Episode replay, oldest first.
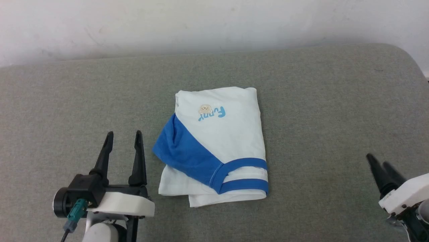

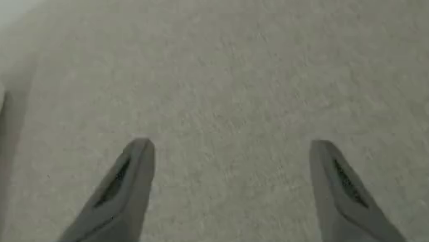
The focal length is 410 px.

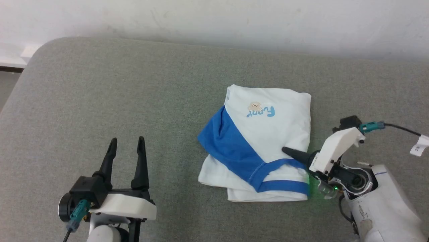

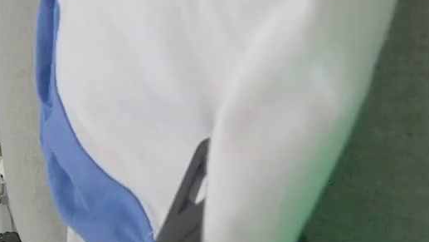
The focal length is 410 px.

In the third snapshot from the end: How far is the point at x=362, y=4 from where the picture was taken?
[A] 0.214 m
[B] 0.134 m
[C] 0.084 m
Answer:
A
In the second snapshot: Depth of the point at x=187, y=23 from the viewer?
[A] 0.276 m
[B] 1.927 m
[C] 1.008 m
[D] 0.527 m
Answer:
A
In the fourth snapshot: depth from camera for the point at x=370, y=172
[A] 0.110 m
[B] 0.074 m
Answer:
A
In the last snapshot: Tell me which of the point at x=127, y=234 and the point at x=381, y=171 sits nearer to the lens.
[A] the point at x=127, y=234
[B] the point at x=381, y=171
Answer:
B
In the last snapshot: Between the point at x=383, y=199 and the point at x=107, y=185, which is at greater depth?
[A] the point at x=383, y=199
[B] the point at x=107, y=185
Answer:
B
